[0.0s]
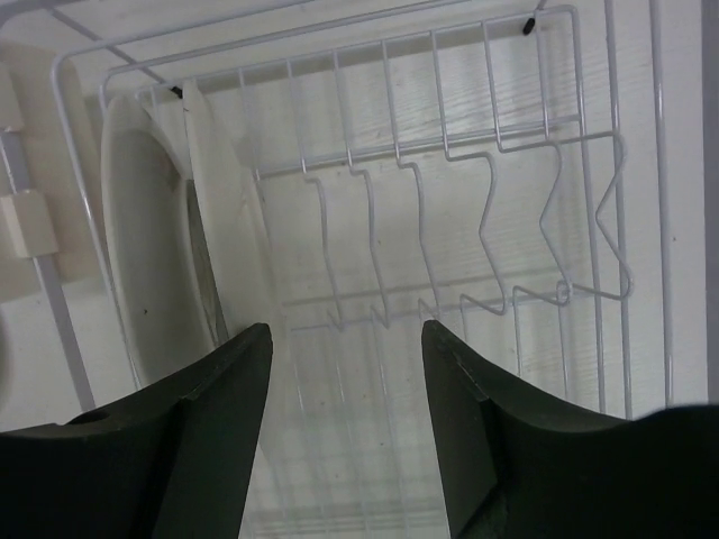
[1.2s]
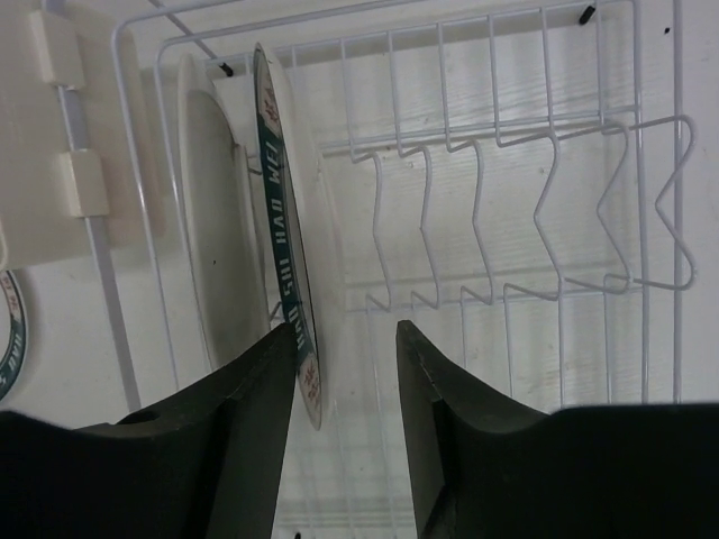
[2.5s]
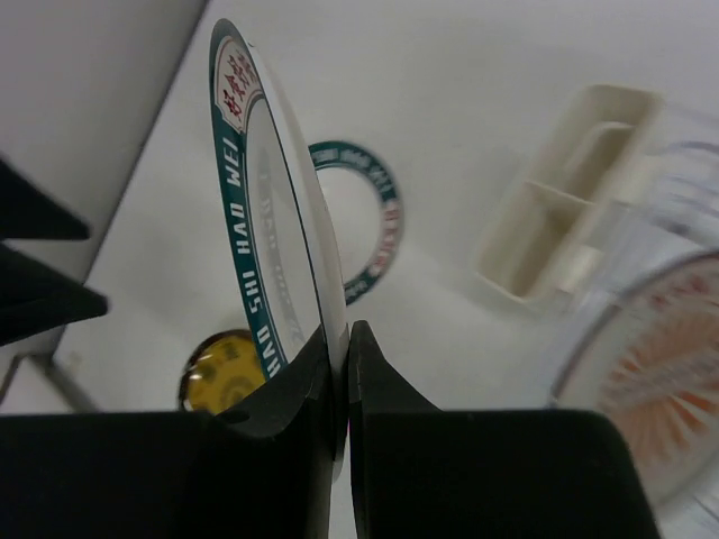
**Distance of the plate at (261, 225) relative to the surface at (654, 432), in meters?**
My estimate is 0.244 meters.

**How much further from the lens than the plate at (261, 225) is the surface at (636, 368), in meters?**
Around 0.055 meters deeper.

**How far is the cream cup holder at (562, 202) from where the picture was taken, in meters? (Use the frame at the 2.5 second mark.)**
It's about 0.248 meters away.

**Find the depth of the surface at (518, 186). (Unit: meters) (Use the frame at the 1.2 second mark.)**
It's about 0.288 meters away.

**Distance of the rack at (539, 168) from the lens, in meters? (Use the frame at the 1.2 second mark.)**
Looks like 0.285 meters.

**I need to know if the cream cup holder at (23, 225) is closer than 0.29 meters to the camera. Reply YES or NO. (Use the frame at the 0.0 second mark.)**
YES.

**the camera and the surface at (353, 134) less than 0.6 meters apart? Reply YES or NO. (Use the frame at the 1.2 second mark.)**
YES.

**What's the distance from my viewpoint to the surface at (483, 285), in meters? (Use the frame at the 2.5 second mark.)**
Depth: 0.391 meters.

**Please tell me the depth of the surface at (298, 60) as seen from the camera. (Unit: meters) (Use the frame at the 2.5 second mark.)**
It's about 0.512 meters away.

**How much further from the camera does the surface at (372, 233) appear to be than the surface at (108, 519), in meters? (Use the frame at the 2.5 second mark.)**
It's 0.411 meters deeper.

